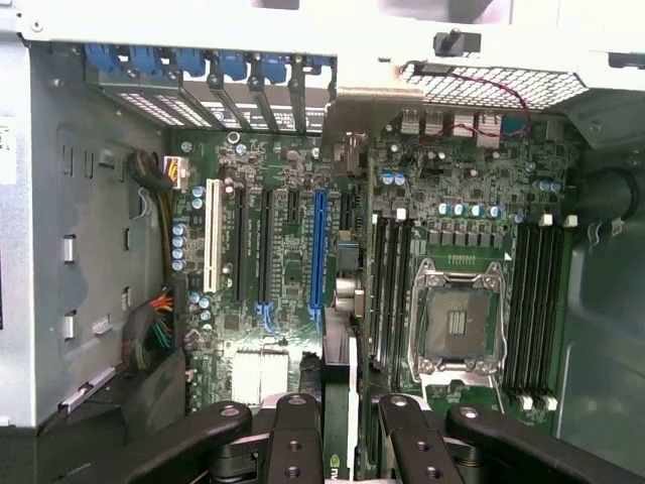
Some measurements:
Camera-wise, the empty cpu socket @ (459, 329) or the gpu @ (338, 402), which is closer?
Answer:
gpu
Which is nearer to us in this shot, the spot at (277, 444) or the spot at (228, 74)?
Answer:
spot at (277, 444)
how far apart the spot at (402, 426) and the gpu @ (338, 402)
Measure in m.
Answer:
0.034
